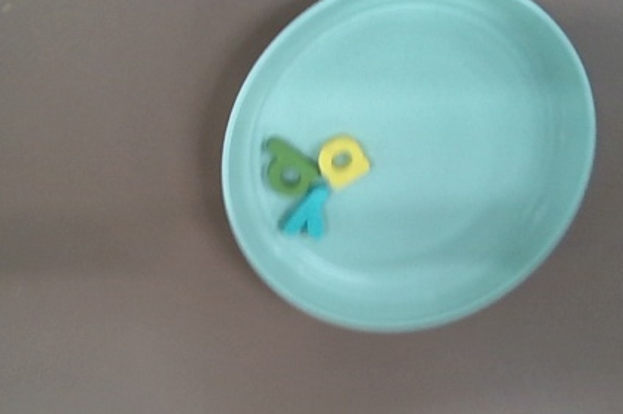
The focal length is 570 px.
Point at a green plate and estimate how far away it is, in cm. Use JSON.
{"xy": [437, 250], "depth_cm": 35.3}
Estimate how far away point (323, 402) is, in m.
0.411
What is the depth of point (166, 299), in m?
0.354
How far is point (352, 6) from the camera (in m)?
0.269
